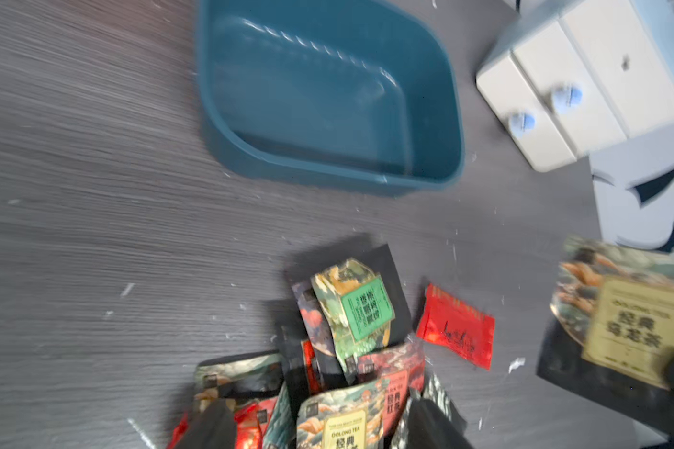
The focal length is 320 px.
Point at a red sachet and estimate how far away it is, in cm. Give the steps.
Pixel: (455, 327)
Edge pixels: (449, 348), (469, 306)
Size in pixels = √((469 − 449)² + (348 − 306)²) = 47 px
True size ≈ 5.1 cm
Distance from the camera = focal length × true size ÷ size in pixels = 320 × 5.1 ÷ 47 = 34.7 cm
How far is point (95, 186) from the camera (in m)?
0.217
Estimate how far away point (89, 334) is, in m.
0.200
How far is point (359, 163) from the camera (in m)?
0.326
